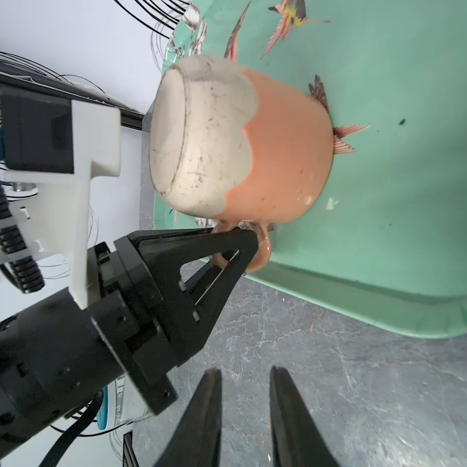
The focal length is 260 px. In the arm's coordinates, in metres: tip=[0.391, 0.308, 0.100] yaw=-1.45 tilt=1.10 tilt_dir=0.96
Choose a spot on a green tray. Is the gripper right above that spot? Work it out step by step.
Green tray: pixel (446, 182)
Going straight down, the gripper lands at: (378, 348)
Error right in the picture ≈ 0.043 m
Error up in the picture ≈ 0.076 m
Picture right, in the arm's axes = (cos(yaw), sin(yaw)) = (cos(-1.45), sin(-1.45)) = (0.121, -0.993)
Picture up, in the arm's axes = (-sin(yaw), cos(yaw)) = (0.993, 0.121)
Move = error right × picture right + error up × picture up = 0.043 × (0.121, -0.993) + 0.076 × (0.993, 0.121) = (0.081, -0.034) m
Target = tip + move = (0.391, 0.308) + (0.081, -0.034) = (0.472, 0.274) m
Length of the move = √(0.081² + (-0.034)²) = 0.088 m
Lined up (within 0.02 m)? 0.088 ≥ 0.02, so no
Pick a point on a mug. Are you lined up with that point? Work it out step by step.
Mug: pixel (244, 149)
Going straight down, the gripper lands at: (378, 348)
Error right in the picture ≈ -0.021 m
Error up in the picture ≈ 0.097 m
Picture right, in the arm's axes = (cos(yaw), sin(yaw)) = (cos(-1.45), sin(-1.45)) = (0.121, -0.993)
Picture up, in the arm's axes = (-sin(yaw), cos(yaw)) = (0.993, 0.121)
Move = error right × picture right + error up × picture up = -0.021 × (0.121, -0.993) + 0.097 × (0.993, 0.121) = (0.094, 0.033) m
Target = tip + move = (0.391, 0.308) + (0.094, 0.033) = (0.485, 0.341) m
Length of the move = √(0.094² + 0.033²) = 0.100 m
Lined up (within 0.02 m)? 0.100 ≥ 0.02, so no
